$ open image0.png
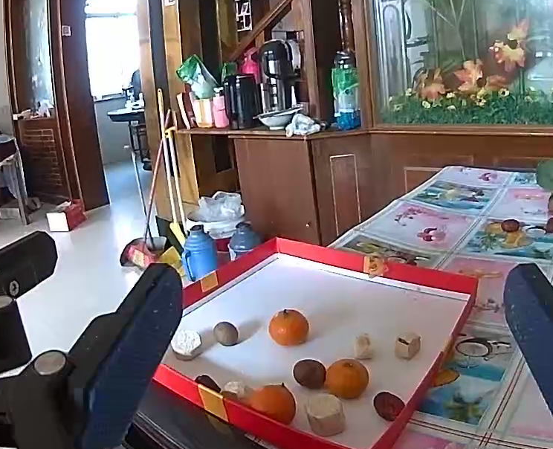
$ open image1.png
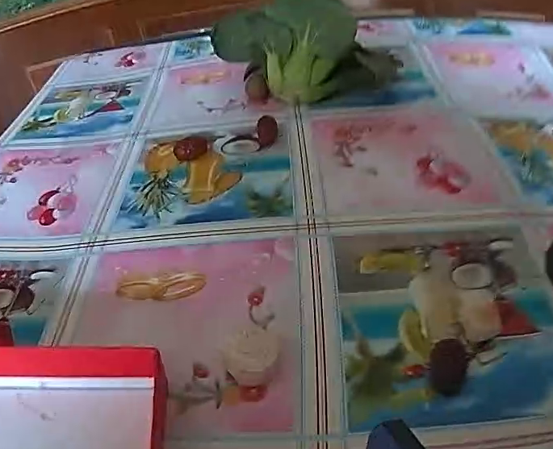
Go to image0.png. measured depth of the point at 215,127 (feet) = 6.7
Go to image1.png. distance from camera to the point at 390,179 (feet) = 1.1
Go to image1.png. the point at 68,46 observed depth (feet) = 3.9
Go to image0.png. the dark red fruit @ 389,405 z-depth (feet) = 1.0
